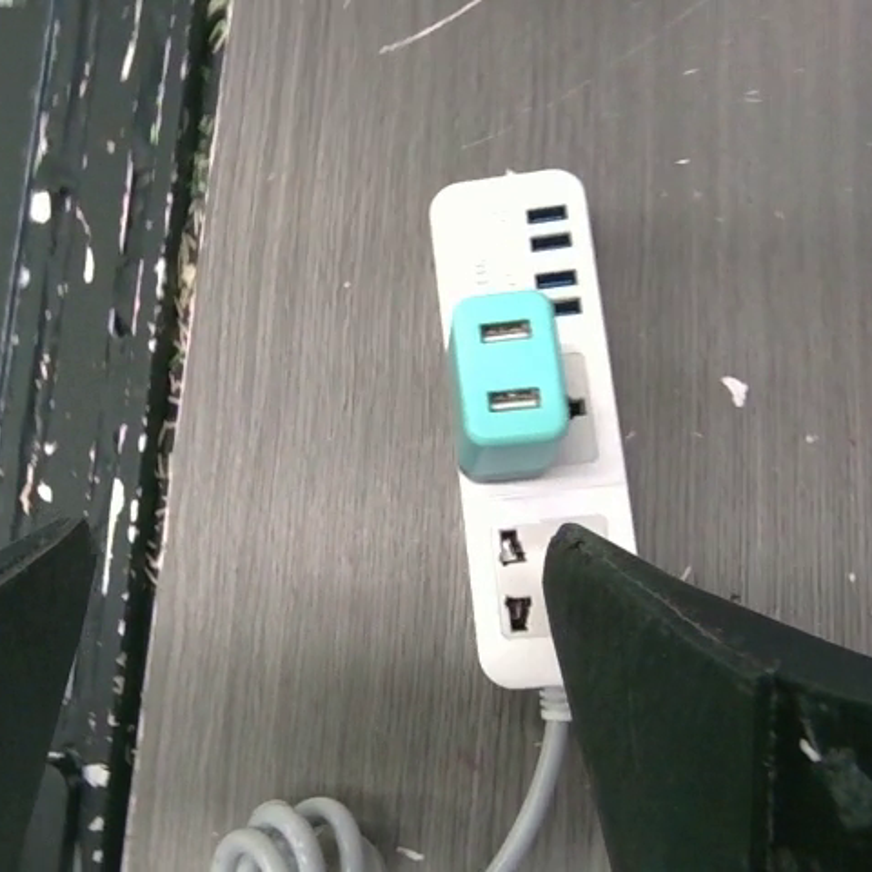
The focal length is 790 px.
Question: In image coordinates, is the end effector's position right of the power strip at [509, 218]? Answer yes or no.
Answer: No.

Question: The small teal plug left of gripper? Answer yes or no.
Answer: No.

